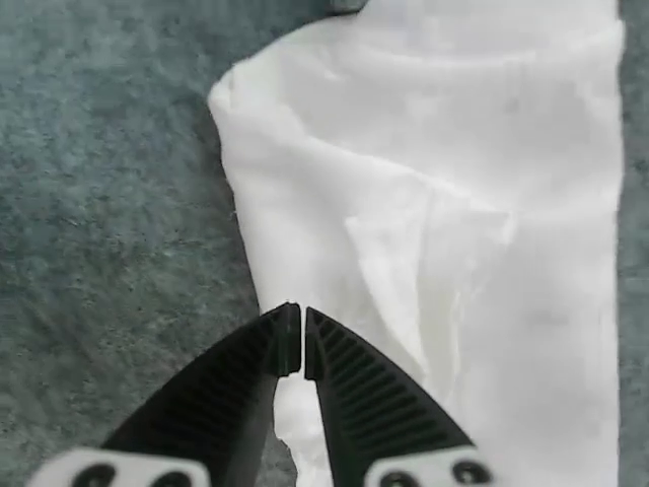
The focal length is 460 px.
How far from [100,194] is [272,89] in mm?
71

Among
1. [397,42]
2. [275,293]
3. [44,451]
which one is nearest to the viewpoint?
[397,42]

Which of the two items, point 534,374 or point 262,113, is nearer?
point 262,113

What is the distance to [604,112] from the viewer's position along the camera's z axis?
0.152 metres

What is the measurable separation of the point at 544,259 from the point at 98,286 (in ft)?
0.535

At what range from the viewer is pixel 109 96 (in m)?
0.146

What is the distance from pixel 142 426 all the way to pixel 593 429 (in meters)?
0.190

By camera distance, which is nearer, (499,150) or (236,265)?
(499,150)

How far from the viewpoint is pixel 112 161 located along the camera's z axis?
15.4 cm

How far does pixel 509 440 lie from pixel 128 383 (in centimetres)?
15.9

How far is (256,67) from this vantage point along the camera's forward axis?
14.0cm

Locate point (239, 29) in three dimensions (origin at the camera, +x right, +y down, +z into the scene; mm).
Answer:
(-29, -65, 141)

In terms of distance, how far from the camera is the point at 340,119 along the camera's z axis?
14.3cm

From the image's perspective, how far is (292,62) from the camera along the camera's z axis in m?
0.138

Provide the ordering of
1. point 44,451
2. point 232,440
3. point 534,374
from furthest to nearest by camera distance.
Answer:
point 44,451 → point 534,374 → point 232,440

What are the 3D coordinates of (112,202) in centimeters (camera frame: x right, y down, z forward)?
(-7.7, -1.4, 16.0)

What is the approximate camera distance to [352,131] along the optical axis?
0.475 feet

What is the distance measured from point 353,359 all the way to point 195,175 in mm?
87

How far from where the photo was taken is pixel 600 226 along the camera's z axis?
16.4 centimetres

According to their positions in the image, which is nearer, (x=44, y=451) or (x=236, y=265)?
(x=236, y=265)

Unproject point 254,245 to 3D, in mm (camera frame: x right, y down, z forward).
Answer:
(-28, 0, 156)

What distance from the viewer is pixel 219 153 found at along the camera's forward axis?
6.06 inches

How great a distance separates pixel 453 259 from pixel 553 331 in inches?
2.02
